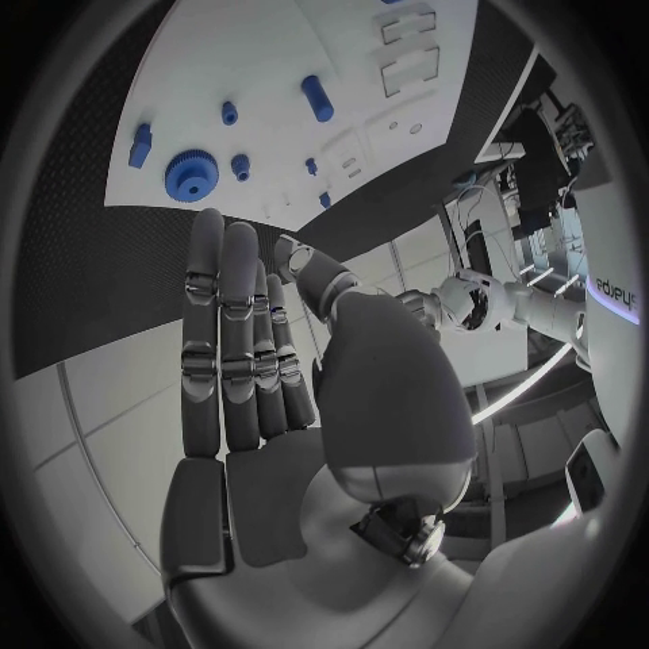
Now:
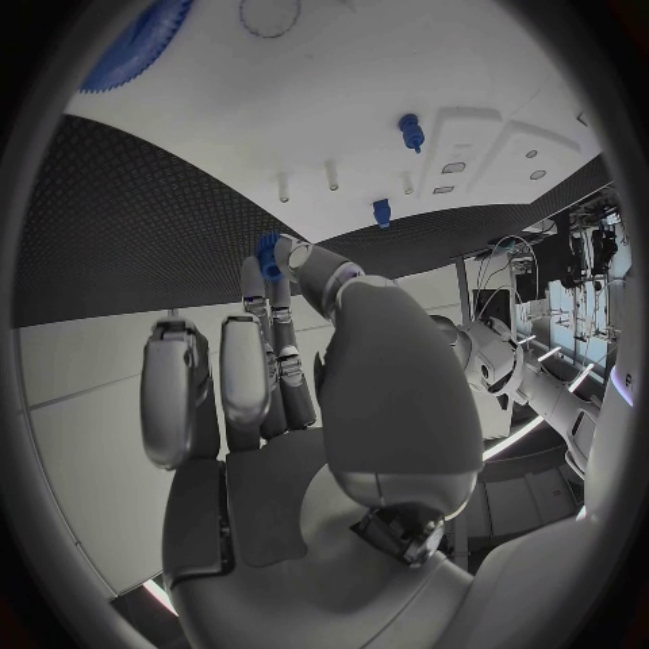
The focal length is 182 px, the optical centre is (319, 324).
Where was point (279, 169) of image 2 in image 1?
[261, 204]
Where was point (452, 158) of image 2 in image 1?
[344, 159]
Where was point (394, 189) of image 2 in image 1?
[327, 186]
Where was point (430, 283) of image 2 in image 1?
[425, 236]
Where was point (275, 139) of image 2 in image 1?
[255, 195]
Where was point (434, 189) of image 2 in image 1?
[351, 175]
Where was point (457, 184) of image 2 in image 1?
[363, 165]
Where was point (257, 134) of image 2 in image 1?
[247, 196]
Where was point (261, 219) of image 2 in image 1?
[259, 227]
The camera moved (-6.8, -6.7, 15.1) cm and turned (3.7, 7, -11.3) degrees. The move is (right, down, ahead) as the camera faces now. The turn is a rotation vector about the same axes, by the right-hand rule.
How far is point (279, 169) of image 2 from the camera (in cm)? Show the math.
Same point in image 1: (261, 204)
Lens distortion: too large to triangulate
Depth ≈ 12.4 cm
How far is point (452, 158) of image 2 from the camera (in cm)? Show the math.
Same point in image 1: (344, 159)
Lens distortion: too large to triangulate
Depth ≈ 10.9 cm
